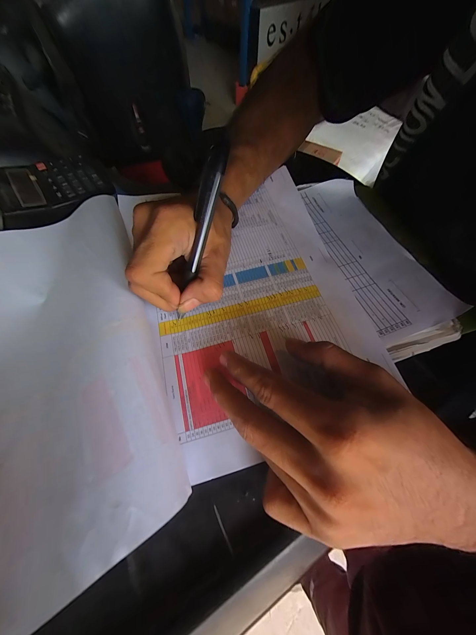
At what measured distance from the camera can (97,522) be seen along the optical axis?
108 mm

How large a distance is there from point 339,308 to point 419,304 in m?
0.074

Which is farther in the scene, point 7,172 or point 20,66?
point 20,66

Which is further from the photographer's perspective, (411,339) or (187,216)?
(411,339)

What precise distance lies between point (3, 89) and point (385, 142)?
140.0 centimetres

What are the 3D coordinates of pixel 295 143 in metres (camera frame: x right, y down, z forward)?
(0.070, -0.212, 0.269)

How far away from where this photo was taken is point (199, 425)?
0.161 meters

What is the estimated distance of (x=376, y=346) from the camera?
187mm

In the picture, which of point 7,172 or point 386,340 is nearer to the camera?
point 386,340

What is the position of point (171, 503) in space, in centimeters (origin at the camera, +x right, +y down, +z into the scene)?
(-3.5, 9.7, 11.5)

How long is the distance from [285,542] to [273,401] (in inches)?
3.40

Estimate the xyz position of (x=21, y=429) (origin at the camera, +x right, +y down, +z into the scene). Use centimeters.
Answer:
(-15.3, 7.9, 15.6)

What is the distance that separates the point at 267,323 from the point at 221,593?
16.8 cm

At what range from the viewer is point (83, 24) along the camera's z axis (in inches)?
19.51

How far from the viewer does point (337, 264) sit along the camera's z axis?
0.229 m

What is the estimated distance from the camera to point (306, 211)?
267 millimetres

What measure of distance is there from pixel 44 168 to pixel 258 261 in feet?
0.981

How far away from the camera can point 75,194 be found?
0.863 ft

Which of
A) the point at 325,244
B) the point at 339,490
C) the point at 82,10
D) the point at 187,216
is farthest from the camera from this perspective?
the point at 82,10

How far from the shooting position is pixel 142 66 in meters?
0.757

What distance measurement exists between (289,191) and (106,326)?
26.1 centimetres

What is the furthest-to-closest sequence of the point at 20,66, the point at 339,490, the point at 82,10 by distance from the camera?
the point at 82,10
the point at 20,66
the point at 339,490

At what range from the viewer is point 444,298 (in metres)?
0.203
